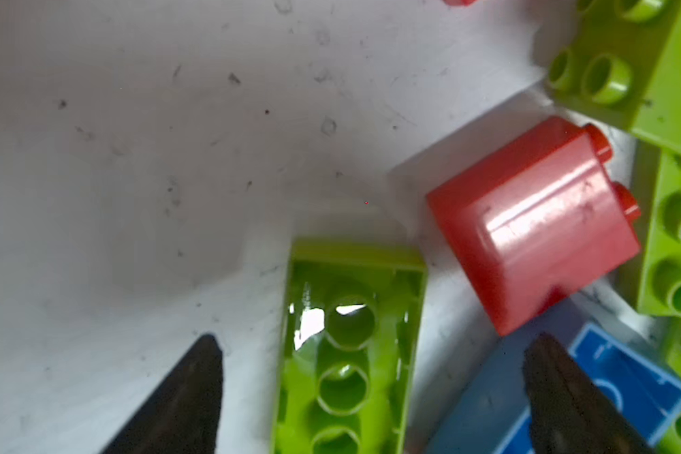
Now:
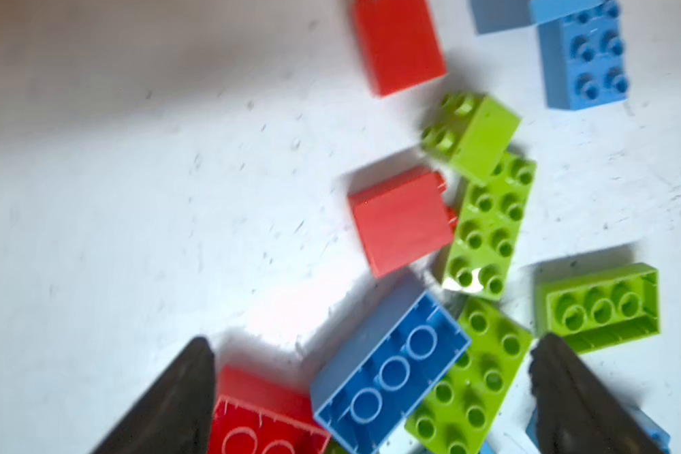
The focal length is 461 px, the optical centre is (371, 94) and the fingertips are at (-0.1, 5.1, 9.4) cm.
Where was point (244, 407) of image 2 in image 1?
out of view
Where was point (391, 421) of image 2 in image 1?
out of view
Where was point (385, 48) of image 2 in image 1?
out of view
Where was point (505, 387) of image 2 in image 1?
out of view
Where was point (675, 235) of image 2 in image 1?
out of view
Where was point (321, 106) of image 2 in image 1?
[357, 47]
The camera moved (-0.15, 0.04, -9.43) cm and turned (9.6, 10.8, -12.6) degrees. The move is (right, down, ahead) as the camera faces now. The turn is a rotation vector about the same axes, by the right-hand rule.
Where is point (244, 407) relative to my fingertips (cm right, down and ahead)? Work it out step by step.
Same point in image 1: out of view, so can't triangulate
Depth ≈ 17.6 cm
Right of the camera ≈ -4.9 cm
Down from the camera ≈ 11.2 cm
From the fingertips = (right, down, depth) - fingertips = (-4.9, 11.2, 17.6) - (-0.1, 5.1, 9.4) = (-4.8, 6.1, 8.2) cm
Between the fingers? no
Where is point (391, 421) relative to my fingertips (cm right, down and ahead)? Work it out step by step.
Same point in image 1: out of view, so can't triangulate
Depth ≈ 19.1 cm
Right of the camera ≈ 0.8 cm
Down from the camera ≈ 12.7 cm
From the fingertips = (right, down, depth) - fingertips = (0.8, 12.7, 19.1) - (-0.1, 5.1, 9.4) = (0.9, 7.6, 9.7) cm
Between the fingers? no
